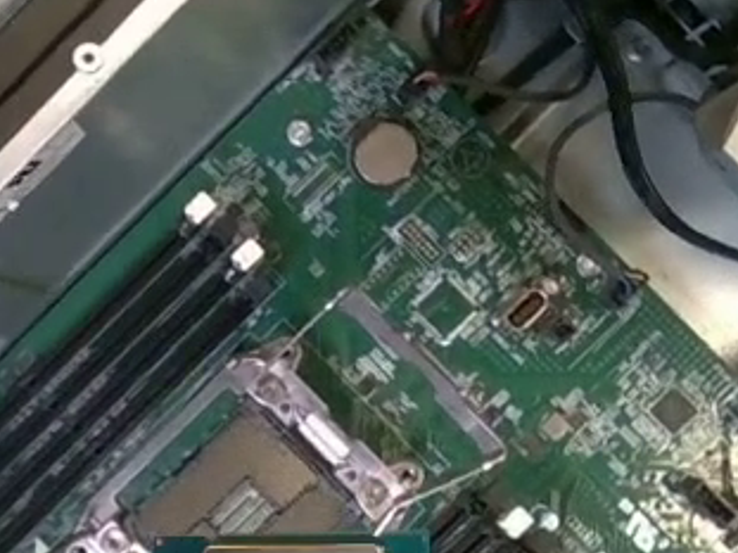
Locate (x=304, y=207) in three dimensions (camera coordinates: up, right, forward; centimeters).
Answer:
(2.2, -2.1, 30.4)

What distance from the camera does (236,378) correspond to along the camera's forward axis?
0.963 ft

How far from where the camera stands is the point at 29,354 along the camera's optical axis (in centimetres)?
29.1

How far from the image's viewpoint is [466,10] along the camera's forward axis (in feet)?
0.96

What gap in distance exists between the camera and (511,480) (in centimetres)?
30.4

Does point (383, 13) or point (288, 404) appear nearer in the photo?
point (288, 404)

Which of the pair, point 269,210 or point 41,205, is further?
point 269,210

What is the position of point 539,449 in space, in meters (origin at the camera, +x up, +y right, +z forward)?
(-0.056, 0.054, 0.306)

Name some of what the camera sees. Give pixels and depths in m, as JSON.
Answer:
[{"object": "socket", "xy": [226, 480], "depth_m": 0.288}]

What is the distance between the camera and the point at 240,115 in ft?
0.98

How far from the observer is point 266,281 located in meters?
0.28

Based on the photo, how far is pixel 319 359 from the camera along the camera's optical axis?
301mm

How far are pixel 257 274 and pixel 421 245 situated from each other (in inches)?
2.09

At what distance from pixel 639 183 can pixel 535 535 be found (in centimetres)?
10.7

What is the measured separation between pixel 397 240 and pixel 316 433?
0.07 m

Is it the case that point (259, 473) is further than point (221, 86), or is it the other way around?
point (259, 473)

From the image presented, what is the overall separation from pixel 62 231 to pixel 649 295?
184mm

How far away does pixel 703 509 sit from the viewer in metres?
0.31
